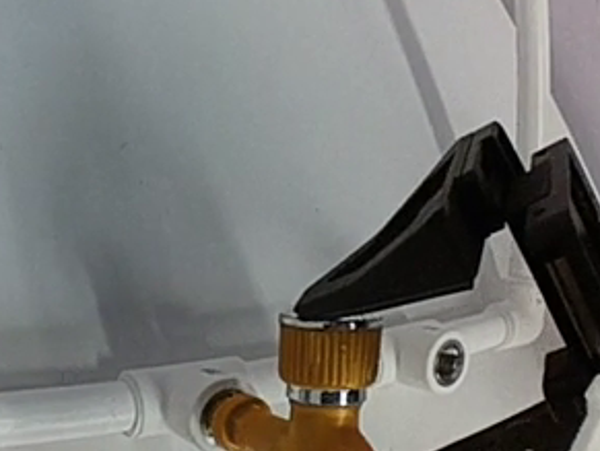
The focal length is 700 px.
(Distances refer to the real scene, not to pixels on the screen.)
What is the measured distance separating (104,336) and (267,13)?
27.8cm

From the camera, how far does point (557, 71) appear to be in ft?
2.400

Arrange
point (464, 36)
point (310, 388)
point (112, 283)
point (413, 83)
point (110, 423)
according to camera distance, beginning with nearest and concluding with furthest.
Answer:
point (310, 388), point (110, 423), point (112, 283), point (413, 83), point (464, 36)

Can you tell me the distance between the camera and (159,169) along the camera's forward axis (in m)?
0.405

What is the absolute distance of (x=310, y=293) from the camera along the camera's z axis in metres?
0.233

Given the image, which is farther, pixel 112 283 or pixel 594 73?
pixel 594 73

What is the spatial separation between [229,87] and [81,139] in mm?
118

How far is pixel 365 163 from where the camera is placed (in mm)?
503

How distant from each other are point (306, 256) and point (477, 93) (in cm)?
27.2

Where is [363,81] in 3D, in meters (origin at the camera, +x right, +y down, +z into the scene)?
(0.051, -0.110, 0.537)

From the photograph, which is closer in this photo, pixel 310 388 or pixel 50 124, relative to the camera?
pixel 310 388

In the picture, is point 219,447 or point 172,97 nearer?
point 219,447

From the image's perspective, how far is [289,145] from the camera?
0.469 m

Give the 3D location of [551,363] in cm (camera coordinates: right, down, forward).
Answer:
(7.4, 4.1, 19.6)

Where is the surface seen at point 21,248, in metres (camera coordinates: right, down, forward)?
(-0.142, 0.014, 0.341)

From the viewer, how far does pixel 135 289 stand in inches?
14.55

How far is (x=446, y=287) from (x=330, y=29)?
1.255 ft

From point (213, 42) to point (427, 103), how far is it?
198 mm

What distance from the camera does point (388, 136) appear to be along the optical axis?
52.9 centimetres

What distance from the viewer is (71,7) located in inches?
16.16

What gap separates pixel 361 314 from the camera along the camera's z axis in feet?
0.728

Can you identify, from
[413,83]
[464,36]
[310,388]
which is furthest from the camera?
[464,36]

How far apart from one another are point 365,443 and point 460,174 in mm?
115
